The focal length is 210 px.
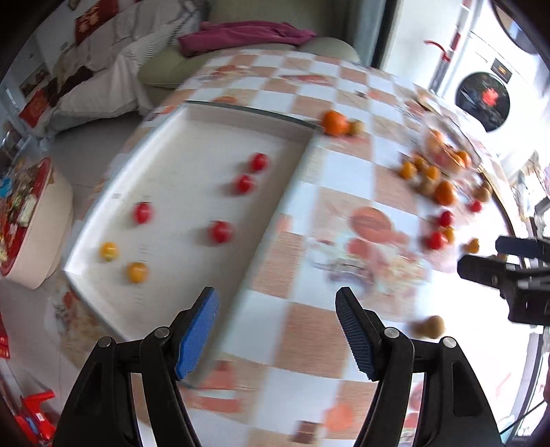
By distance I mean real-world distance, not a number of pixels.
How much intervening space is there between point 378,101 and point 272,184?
0.29 meters

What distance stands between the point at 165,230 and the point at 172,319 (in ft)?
0.30

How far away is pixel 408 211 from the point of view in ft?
0.71

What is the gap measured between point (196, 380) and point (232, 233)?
0.445ft

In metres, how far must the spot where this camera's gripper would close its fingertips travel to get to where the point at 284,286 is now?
0.06

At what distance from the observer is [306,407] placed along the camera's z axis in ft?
0.46

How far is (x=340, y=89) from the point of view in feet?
1.05

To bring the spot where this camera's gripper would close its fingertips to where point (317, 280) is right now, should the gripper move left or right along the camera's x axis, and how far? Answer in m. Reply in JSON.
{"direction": "right", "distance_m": 0.037}

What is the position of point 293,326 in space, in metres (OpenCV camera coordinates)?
(0.014, 0.080, 0.172)

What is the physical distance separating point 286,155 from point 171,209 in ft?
0.48

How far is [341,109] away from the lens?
11.52 inches

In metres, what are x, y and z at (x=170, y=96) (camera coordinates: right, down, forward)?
(-0.215, -0.281, 0.323)

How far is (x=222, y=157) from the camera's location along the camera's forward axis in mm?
240

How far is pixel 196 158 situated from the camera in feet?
0.79

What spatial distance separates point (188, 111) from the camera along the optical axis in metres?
0.27

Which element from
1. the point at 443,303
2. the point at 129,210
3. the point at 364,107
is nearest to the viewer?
the point at 443,303

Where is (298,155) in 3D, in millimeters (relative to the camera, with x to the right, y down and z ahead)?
(26, -96, 244)

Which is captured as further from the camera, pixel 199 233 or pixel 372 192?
pixel 372 192

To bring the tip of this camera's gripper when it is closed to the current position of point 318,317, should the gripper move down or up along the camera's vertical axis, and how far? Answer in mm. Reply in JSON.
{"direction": "down", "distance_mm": 38}

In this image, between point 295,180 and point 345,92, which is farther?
point 345,92

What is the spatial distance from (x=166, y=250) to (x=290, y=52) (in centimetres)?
52.6

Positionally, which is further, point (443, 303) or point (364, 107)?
point (364, 107)

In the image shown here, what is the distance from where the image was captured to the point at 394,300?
17.9 centimetres

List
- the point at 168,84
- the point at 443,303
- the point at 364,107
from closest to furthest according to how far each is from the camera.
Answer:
the point at 443,303 → the point at 364,107 → the point at 168,84

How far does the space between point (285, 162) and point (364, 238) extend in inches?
4.88

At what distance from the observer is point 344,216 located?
0.701 feet

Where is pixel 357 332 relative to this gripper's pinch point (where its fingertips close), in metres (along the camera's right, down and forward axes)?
(0.035, 0.008, -0.049)
